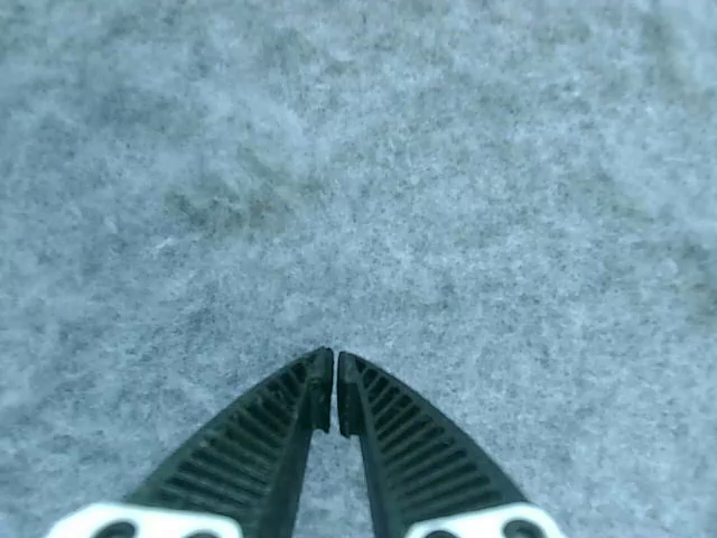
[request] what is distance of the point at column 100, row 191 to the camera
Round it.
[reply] 14 centimetres
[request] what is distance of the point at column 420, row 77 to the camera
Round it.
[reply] 15 centimetres
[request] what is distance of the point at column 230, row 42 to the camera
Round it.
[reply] 15 centimetres
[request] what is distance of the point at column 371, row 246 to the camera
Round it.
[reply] 14 centimetres
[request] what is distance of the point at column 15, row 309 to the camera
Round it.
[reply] 14 centimetres
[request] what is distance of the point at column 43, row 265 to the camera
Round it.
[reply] 14 centimetres
